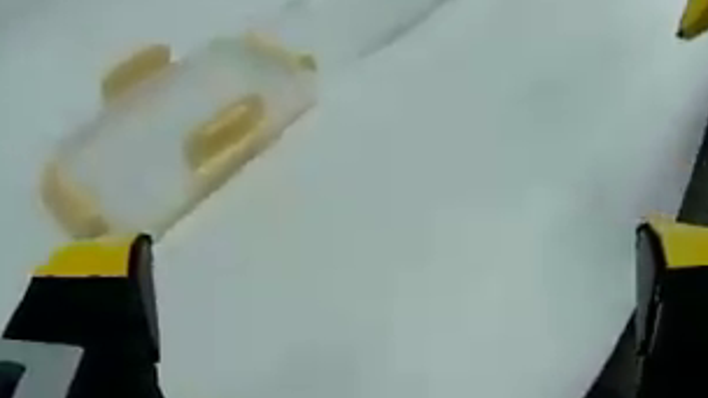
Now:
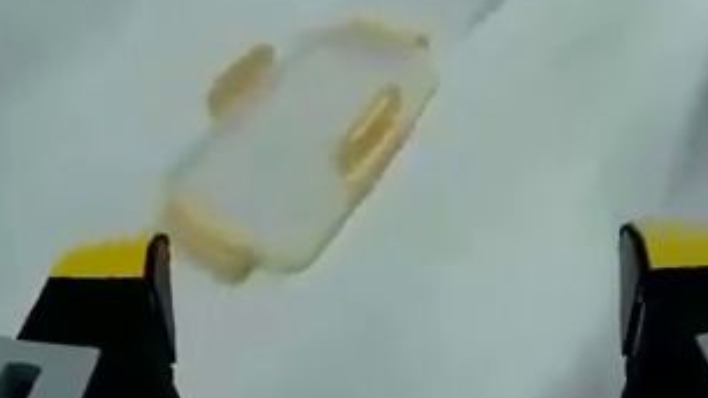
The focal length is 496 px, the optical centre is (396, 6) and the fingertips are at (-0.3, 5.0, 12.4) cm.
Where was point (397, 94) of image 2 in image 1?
[259, 103]
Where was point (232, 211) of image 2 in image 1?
[97, 186]
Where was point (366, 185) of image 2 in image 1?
[217, 180]
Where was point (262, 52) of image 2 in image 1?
[157, 51]
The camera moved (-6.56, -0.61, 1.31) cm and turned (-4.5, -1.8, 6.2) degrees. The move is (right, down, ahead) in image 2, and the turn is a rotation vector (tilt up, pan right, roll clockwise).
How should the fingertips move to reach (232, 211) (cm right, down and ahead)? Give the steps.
Match in image 1: (97, 186)
Lens distortion: too large to triangulate
Estimated depth ≈ 24.2 cm
Right of the camera ≈ -8.8 cm
Down from the camera ≈ 11.1 cm
Offset = (right, down, depth) - fingertips = (-8.8, 11.1, 24.2) - (-0.3, 5.0, 12.4) = (-8.5, 6.1, 11.8) cm
Between the fingers? no
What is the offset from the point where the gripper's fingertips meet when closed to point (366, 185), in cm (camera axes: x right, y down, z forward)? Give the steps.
Match in image 1: (217, 180)
Lens distortion: too large to triangulate
Estimated depth ≈ 24.4 cm
Right of the camera ≈ -1.5 cm
Down from the camera ≈ 9.2 cm
Offset = (right, down, depth) - fingertips = (-1.5, 9.2, 24.4) - (-0.3, 5.0, 12.4) = (-1.2, 4.2, 12.0) cm
Between the fingers? no
